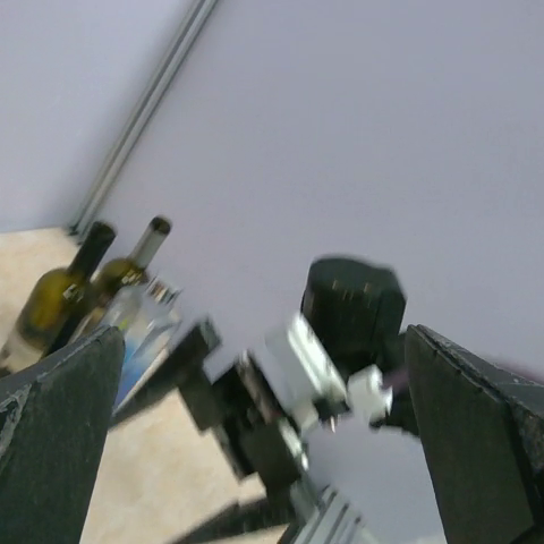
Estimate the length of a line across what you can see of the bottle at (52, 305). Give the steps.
Real span ≈ 5.4 cm
Opposite edges: (34, 287), (67, 320)
Span in pixels = √((67 − 34)² + (320 − 287)²) = 47 px
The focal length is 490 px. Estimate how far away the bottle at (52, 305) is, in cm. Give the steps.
Distance = focal length × real span / span in pixels = 490 × 5.4 / 47 = 56.3 cm
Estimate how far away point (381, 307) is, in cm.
34.5
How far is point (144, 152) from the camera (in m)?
0.968
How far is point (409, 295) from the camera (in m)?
0.782
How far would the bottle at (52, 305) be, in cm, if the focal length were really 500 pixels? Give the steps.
Distance = focal length × real span / span in pixels = 500 × 5.4 / 47 = 57.4 cm
